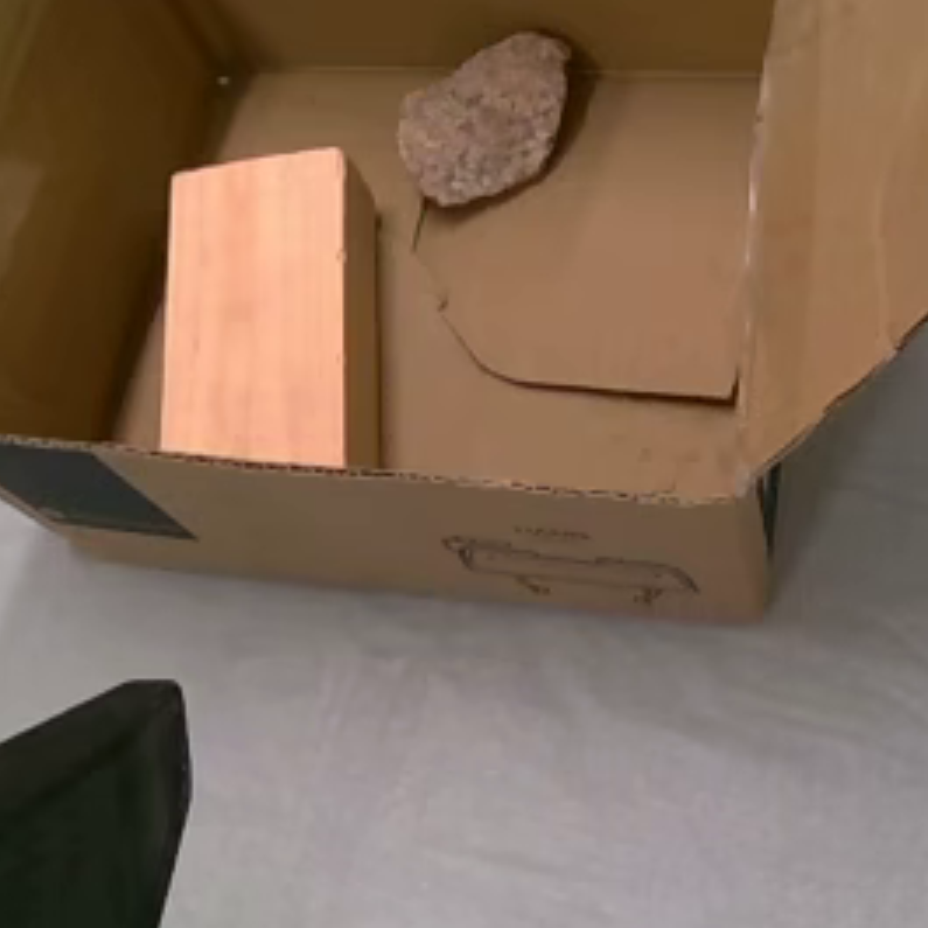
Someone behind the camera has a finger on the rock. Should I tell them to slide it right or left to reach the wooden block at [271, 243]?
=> Left
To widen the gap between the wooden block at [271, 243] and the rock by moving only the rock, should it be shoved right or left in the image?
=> Right
